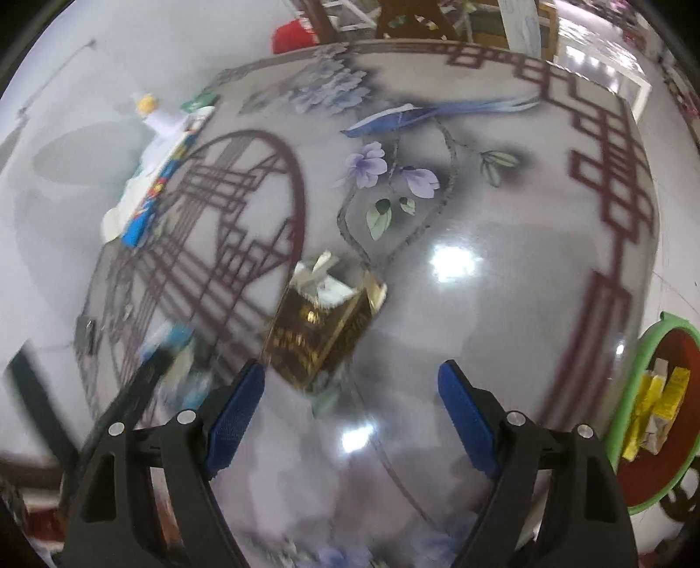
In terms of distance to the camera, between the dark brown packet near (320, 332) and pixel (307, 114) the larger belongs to pixel (307, 114).
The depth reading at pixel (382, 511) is 137 mm.
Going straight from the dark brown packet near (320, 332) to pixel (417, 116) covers 211 mm.
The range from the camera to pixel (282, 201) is 233 mm.
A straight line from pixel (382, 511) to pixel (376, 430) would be 64 mm long.
